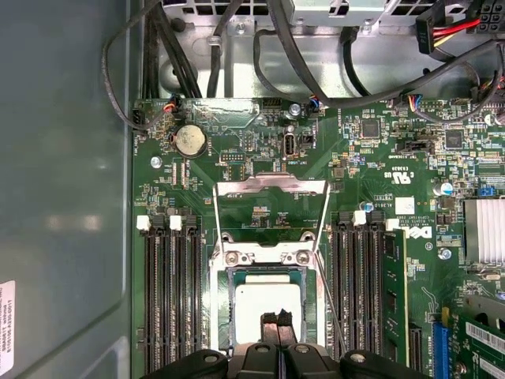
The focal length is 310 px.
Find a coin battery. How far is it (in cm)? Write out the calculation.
Position in the image: (191, 142)
Edge pixels: (178, 128), (202, 152)
Span in the image = √((202 − 178)² + (152 − 128)²) = 34 px
Physical span ≈ 2.3 cm
Distance from the camera = focal length × physical span / span in the image = 310 × 2.3 / 34 = 21.0 cm
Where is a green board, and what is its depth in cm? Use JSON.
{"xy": [379, 181], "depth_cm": 21.2}
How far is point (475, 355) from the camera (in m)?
0.17
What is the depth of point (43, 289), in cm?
12.3
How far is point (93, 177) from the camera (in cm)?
16.5
